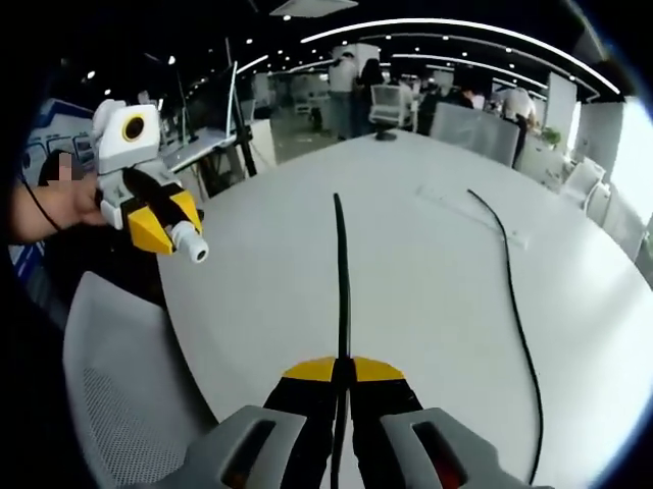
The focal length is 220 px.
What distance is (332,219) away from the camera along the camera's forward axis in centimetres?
42.9

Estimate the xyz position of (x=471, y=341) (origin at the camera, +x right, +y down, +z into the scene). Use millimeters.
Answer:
(178, 117, 227)

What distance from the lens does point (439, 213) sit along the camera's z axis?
430 mm

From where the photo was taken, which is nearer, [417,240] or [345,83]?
[417,240]

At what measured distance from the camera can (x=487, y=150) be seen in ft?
2.450

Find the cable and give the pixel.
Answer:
[341,275]

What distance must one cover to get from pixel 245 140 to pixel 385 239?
617 mm

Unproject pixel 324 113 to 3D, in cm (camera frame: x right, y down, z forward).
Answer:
(-21.9, -267.9, 352.0)

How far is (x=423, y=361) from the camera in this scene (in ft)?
0.724

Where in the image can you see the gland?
[193, 249]

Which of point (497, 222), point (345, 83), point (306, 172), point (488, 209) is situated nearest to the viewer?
point (497, 222)

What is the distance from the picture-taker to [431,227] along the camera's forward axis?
39.6 cm

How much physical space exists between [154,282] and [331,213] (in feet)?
2.278

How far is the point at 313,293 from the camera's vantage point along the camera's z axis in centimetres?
30.4

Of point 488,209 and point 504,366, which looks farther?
point 488,209

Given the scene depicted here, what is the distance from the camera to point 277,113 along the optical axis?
4.040 metres

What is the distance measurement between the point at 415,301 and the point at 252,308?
23.3 cm

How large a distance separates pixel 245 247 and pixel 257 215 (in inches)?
4.13

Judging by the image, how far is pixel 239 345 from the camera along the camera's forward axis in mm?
247
